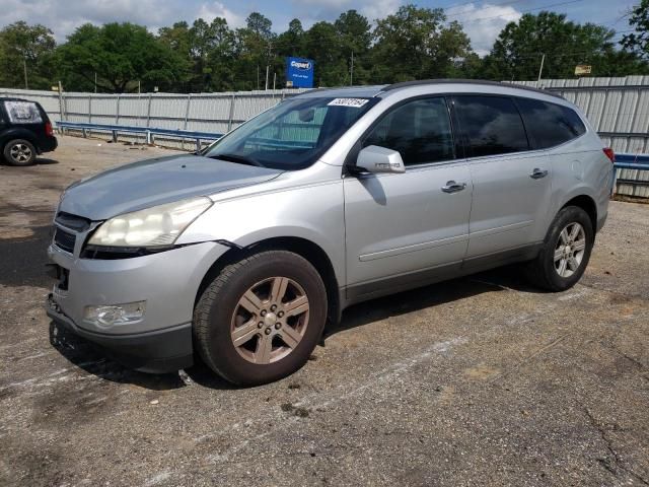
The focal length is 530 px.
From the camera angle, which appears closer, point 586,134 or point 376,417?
point 376,417

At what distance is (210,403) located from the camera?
2.88 m

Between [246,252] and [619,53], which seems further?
[619,53]

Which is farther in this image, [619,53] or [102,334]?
[619,53]

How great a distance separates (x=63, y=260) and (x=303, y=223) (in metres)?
1.31

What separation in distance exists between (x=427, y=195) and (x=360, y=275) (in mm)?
729

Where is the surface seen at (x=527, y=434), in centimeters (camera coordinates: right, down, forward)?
(102, 95, 266)

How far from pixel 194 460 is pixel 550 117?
395 cm

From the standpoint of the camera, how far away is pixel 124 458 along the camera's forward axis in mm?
2422

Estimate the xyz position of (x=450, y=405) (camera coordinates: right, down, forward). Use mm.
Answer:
(689, 883, 2904)

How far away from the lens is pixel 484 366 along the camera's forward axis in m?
3.37

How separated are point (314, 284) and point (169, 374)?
3.37 ft

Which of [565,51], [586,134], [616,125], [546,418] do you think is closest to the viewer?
[546,418]

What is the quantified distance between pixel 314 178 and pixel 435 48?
7881 cm

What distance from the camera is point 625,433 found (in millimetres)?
2684

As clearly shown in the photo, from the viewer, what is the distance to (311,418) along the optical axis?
2748mm

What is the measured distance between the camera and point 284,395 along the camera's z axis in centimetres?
297

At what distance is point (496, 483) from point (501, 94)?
10.1 ft

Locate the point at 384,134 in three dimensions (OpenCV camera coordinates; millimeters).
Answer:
(397, -718, 3504)

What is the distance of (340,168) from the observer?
10.6ft

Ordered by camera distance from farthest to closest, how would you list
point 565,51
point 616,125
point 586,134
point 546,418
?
point 565,51 > point 616,125 > point 586,134 > point 546,418

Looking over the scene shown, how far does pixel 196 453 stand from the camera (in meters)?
2.46

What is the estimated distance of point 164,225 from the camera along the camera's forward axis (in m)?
2.68
